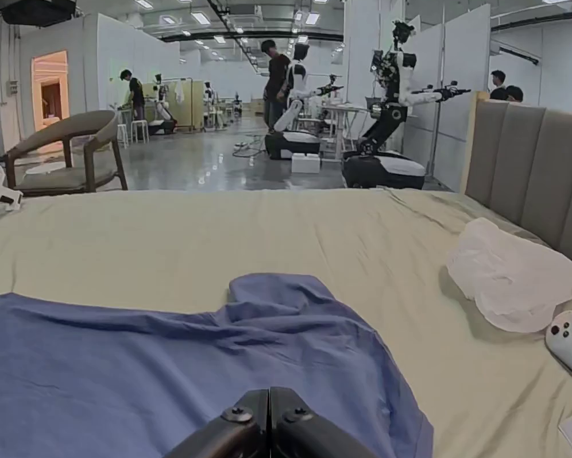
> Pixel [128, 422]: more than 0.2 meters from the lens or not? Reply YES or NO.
YES
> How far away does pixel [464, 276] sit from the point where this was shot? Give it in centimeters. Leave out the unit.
48.1
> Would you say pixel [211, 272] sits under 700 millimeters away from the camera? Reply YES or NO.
YES
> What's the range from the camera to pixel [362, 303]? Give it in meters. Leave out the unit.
0.470
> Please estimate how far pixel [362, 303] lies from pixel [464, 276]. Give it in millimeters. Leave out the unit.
182
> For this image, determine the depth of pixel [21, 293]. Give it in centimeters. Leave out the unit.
43.1
